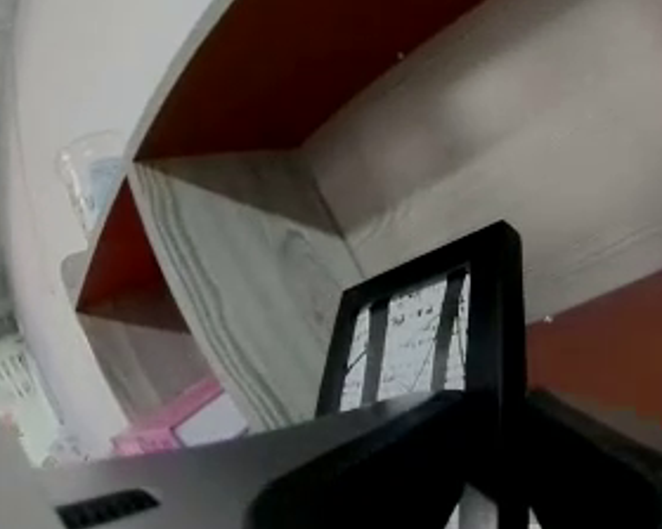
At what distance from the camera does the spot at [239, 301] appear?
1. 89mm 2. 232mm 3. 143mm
2
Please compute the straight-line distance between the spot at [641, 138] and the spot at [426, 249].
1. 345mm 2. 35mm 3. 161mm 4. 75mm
3
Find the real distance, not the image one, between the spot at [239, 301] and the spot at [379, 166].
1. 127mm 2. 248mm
1
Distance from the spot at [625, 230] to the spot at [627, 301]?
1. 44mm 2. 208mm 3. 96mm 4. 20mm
1
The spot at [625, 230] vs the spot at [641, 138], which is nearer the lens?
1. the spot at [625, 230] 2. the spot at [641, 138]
2
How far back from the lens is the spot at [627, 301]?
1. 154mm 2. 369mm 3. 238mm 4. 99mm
1
